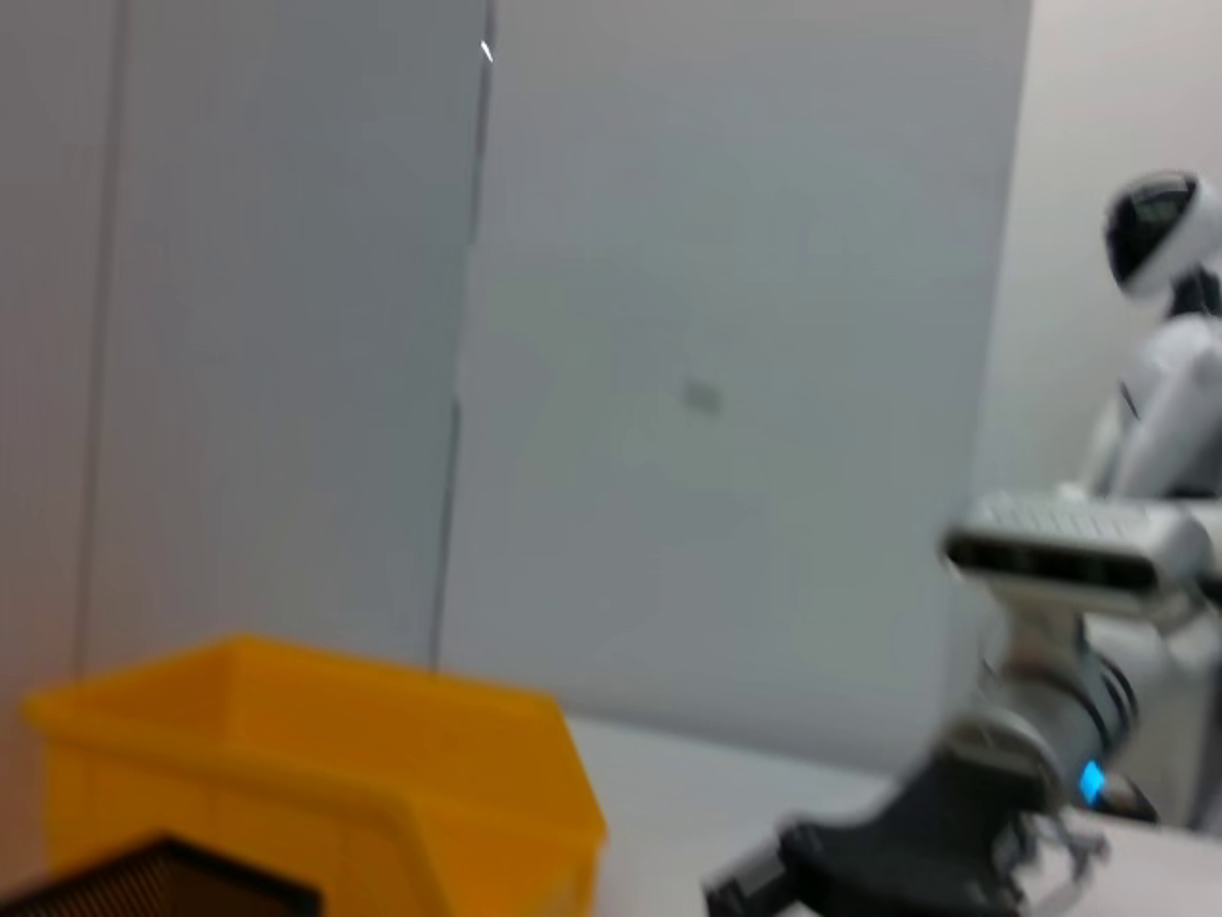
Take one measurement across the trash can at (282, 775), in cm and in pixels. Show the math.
Real span: about 25.1 cm
Edge pixels: (38, 739), (604, 823)
Apparent span = sqrt((604 - 38)^2 + (823 - 739)^2) = 572 px
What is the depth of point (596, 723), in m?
0.921
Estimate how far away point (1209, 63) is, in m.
2.419
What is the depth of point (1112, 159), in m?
2.467
